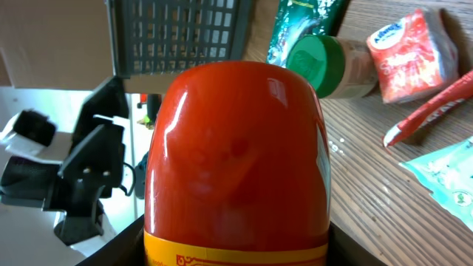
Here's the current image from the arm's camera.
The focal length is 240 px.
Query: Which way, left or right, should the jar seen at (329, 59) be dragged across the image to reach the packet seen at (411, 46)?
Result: Right
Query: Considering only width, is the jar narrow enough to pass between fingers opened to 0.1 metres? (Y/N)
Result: Y
